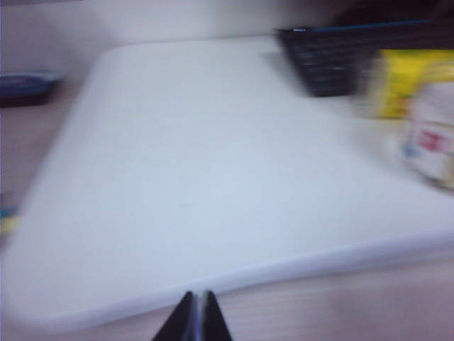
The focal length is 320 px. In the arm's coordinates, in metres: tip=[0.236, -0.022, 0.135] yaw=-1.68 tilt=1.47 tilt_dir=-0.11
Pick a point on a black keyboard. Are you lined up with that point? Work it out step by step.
Black keyboard: pixel (323, 53)
Spot straight below the gripper: below the image
Offset right in the image ≈ 0.113 m
Offset up in the image ≈ 0.342 m
Image right, in the arm's axes = (cos(yaw), sin(yaw)) = (cos(-1.68), sin(-1.68)) = (-0.109, -0.994)
Image up, in the arm's axes = (-sin(yaw), cos(yaw)) = (0.994, -0.109)
Move = offset right × image right + offset up × image up = 0.113 × (-0.109, -0.994) + 0.342 × (0.994, -0.109) = (0.328, -0.150) m
Target = tip + move = (0.236, -0.022) + (0.328, -0.150) = (0.564, -0.172) m
Distance to move = √(0.328² + (-0.150)²) = 0.361 m
Lined up (within 0.02 m)? 0.361 ≥ 0.02, so no
